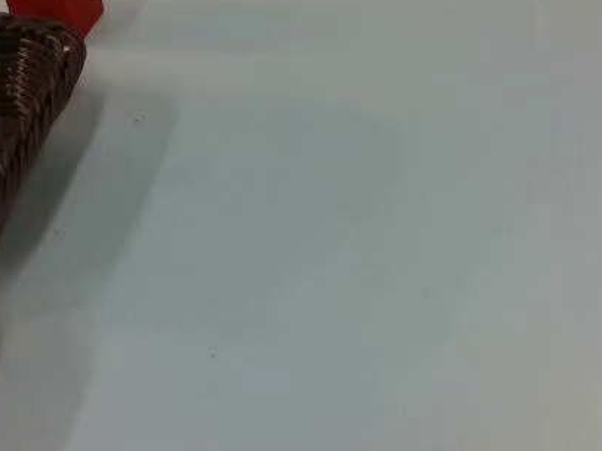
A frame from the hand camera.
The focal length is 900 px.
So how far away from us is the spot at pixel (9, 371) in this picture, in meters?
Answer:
The camera is 0.465 meters from the spot at pixel (9, 371).
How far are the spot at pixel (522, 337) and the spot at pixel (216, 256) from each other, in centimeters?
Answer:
17.5 centimeters or so.
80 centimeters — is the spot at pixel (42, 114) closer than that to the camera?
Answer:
yep
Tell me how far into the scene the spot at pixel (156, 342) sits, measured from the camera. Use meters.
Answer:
It's 0.476 meters away.
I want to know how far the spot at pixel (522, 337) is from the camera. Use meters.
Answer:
0.471 meters from the camera.
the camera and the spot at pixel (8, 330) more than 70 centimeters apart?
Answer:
nope
